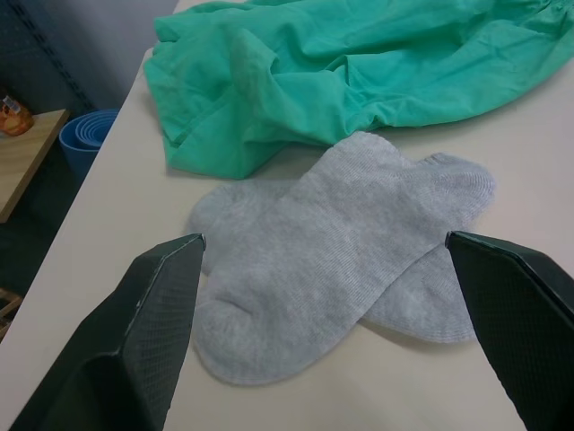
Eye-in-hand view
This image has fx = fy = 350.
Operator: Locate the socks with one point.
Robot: (342, 250)
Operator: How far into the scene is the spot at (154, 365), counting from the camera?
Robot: 2.5 inches
